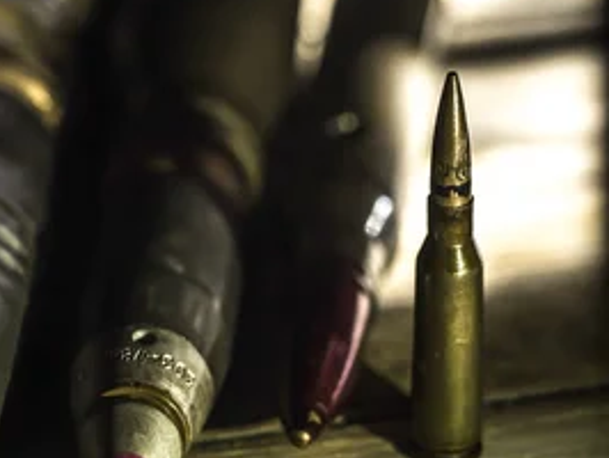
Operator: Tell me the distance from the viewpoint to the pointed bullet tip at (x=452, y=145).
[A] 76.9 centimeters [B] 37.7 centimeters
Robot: [B]
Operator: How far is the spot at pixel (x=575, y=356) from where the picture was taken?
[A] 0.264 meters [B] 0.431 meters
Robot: [B]
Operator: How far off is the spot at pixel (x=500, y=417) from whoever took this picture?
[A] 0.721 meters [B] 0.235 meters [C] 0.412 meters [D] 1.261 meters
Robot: [C]
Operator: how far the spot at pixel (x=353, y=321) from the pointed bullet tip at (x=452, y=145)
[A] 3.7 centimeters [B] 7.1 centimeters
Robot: [A]
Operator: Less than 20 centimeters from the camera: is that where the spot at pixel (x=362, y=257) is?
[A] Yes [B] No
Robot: [B]
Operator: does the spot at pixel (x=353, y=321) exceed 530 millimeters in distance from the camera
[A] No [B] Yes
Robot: [A]
